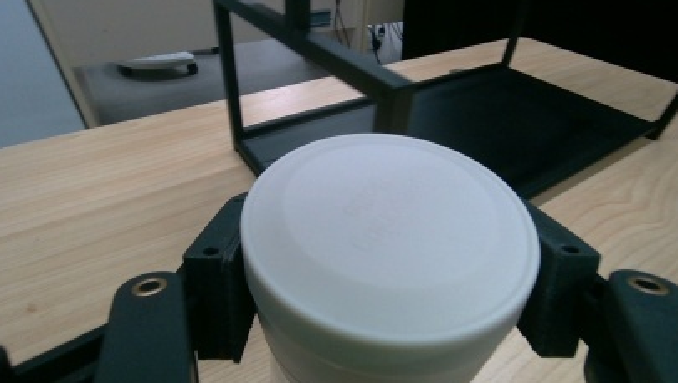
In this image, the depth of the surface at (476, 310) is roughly 5.8 centimeters.
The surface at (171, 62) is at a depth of 193.9 centimeters.
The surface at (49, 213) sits 28.4 centimeters from the camera.
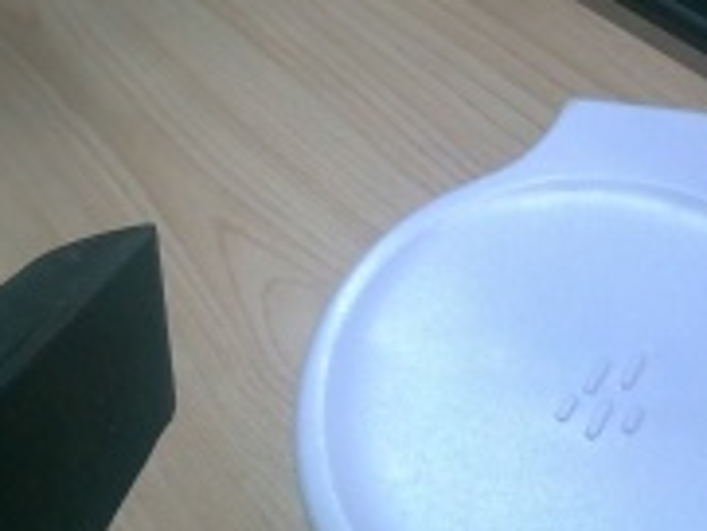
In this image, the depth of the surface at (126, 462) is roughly 8.6 centimeters.
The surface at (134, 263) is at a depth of 8.6 centimeters.
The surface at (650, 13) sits 32.9 centimeters from the camera.
